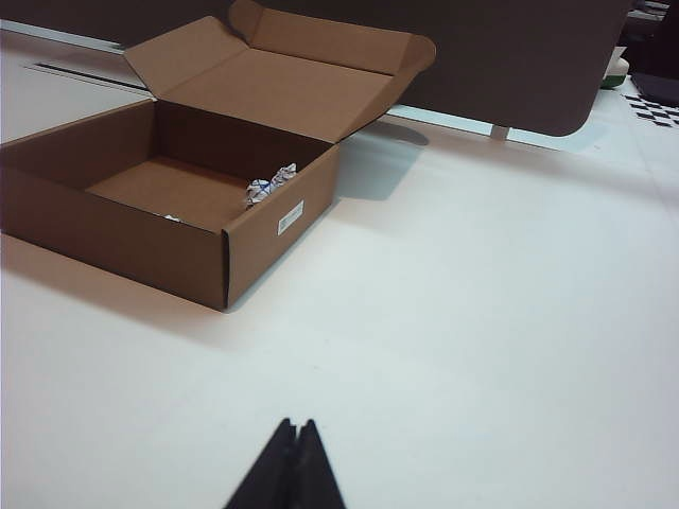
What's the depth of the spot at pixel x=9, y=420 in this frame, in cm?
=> 23.8 cm.
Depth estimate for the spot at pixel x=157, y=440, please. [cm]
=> 24.0 cm.
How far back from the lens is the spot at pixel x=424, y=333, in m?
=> 0.330 m.
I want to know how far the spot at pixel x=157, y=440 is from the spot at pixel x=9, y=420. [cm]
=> 7.4 cm.
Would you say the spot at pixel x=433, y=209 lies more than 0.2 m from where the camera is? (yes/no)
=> Yes.
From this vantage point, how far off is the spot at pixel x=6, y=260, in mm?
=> 338 mm.
